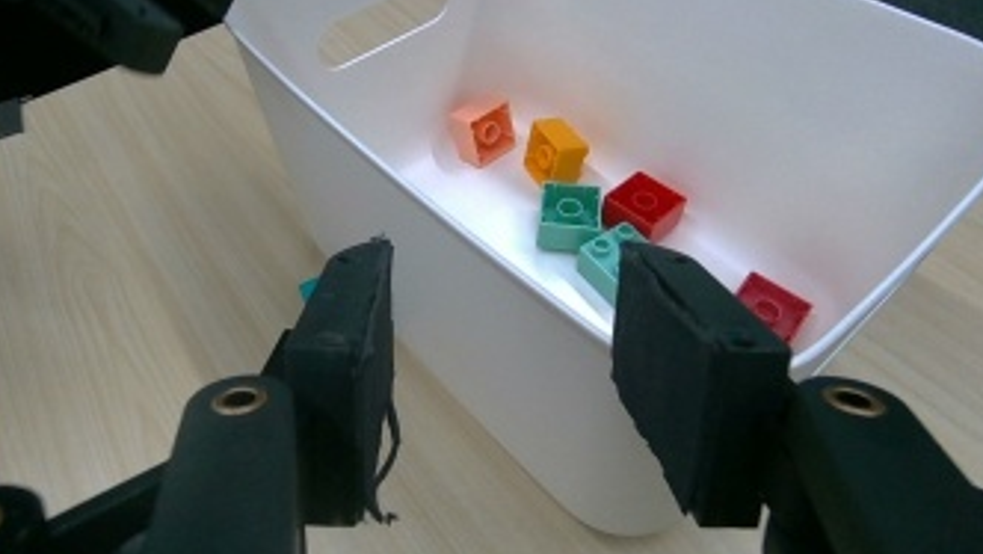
Question: The white bin and the green square plastic brick seen at x=569, y=226: which of them is farther from the lens?
Answer: the green square plastic brick

Question: For my lab report, what is the width of the green square plastic brick seen at x=569, y=226? Report lengths in inches.
Answer: 1.2 inches

Question: Checking: how far is the green square plastic brick seen at x=569, y=226 from the white bin seen at x=830, y=119? Report lengths in inches.
Answer: 5.0 inches

